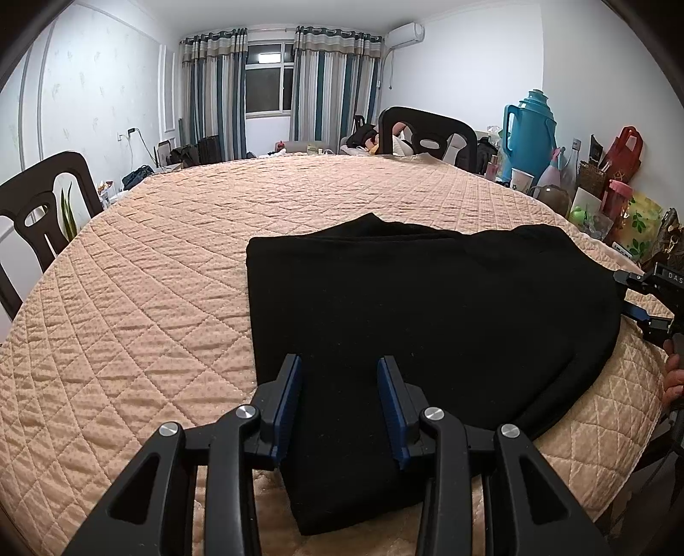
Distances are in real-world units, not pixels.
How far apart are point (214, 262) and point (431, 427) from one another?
0.204m

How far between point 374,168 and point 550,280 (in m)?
0.446

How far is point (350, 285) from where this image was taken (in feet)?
0.561

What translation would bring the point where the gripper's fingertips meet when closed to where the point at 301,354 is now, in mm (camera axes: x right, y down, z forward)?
(-18, -4, 0)

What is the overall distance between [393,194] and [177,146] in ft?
13.491

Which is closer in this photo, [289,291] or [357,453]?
[357,453]

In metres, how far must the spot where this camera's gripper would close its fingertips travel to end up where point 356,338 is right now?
0.018

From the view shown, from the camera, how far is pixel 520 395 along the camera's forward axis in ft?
0.347

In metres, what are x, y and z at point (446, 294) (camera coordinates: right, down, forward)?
(0.076, 0.000, 0.171)

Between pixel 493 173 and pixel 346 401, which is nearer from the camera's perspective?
pixel 346 401

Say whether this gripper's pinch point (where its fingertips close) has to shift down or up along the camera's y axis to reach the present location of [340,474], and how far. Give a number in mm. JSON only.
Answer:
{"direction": "down", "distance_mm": 36}

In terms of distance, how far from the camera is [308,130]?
3604 mm

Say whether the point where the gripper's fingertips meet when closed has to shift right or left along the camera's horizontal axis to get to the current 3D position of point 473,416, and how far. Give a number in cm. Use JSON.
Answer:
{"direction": "right", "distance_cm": 6.5}

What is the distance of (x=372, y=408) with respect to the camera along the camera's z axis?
0.109m

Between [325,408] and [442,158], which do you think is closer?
[325,408]

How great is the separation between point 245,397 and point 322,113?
14.622 feet

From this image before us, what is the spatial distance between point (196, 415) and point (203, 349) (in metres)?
0.043

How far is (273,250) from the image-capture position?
19.2cm

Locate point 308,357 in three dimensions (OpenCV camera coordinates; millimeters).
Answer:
(-14, 32, 130)

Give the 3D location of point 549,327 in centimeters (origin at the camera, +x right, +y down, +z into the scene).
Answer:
(15.2, 2.4, 14.1)

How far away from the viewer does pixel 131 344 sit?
0.422 feet

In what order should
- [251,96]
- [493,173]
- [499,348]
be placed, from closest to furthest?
[499,348], [493,173], [251,96]

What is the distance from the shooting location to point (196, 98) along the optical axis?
272.0 cm

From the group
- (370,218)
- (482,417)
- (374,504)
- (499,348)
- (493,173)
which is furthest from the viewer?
(493,173)

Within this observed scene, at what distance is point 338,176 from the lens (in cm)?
44.9

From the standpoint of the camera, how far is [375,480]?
8.4 cm

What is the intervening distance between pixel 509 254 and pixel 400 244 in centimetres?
11.8
